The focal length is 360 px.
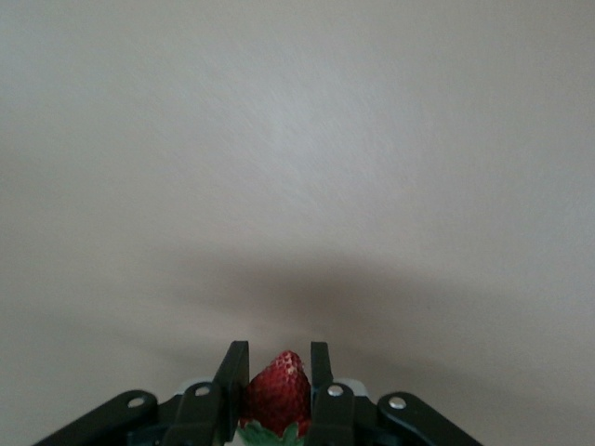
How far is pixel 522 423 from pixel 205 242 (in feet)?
0.700

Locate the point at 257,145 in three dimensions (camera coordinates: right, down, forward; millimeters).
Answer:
(-24, -47, 208)

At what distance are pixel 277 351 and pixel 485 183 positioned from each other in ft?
0.506

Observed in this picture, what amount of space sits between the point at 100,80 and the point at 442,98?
0.198 meters

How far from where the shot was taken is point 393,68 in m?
0.201

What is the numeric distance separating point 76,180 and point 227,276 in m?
0.108

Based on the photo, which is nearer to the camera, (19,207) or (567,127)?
(567,127)

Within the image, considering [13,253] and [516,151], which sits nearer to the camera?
[516,151]

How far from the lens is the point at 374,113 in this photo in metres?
0.203

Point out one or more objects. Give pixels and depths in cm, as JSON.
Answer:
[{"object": "strawberry", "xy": [277, 390], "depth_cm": 13.8}]

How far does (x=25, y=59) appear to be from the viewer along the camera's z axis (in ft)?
0.698

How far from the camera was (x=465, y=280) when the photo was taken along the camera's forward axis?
0.205 m

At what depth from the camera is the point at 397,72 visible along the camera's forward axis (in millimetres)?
201

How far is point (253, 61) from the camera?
0.205m

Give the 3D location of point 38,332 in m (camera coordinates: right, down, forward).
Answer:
(-0.163, 0.065, 0.222)

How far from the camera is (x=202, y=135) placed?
0.209 metres

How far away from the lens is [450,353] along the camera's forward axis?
20.8 centimetres
